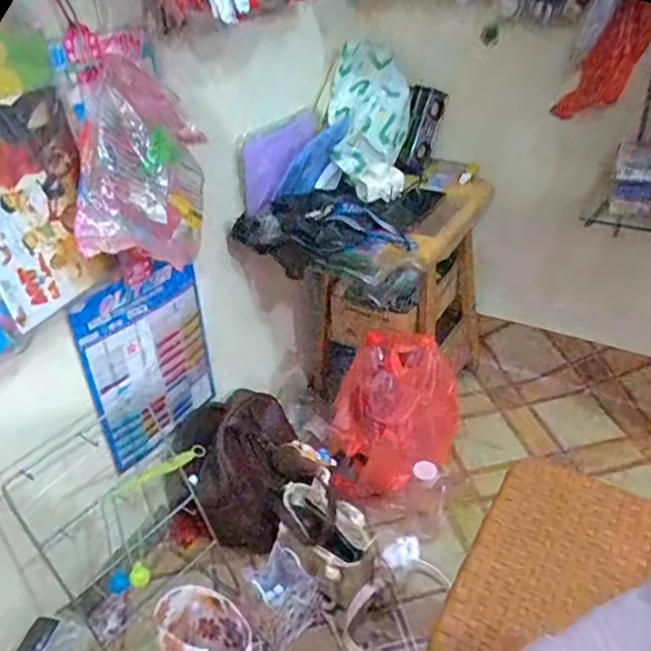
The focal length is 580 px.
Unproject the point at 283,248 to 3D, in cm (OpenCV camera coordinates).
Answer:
(-7.9, -14.3, 107.8)

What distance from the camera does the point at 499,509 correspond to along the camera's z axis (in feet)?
2.052

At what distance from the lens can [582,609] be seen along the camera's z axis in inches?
20.88

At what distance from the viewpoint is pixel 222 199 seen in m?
1.061

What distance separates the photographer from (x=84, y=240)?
71.1cm

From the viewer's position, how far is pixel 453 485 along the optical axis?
1250mm

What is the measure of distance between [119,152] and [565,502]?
68.0cm

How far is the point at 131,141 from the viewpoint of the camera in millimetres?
754

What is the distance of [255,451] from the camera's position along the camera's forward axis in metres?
1.113

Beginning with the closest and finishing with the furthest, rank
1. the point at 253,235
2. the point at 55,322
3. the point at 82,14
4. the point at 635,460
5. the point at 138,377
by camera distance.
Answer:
1. the point at 82,14
2. the point at 55,322
3. the point at 138,377
4. the point at 253,235
5. the point at 635,460

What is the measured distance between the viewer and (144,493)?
1.113 metres

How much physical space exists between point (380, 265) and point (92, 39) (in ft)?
1.792

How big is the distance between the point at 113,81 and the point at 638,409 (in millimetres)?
1286

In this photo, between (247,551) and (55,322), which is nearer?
(55,322)

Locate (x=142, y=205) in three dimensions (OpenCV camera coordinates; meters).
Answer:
(-0.243, -0.160, 0.768)

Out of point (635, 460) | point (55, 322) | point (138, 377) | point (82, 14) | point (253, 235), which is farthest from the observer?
point (635, 460)

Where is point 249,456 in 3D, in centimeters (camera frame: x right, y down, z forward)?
(-14.4, 25.0, 109.9)

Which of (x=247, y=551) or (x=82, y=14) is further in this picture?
(x=247, y=551)

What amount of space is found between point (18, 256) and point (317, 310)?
66.0 centimetres

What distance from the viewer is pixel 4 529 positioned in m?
0.866

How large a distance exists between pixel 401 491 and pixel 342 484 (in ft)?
0.404

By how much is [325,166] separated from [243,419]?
0.518 meters

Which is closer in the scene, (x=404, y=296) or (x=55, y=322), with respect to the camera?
(x=55, y=322)
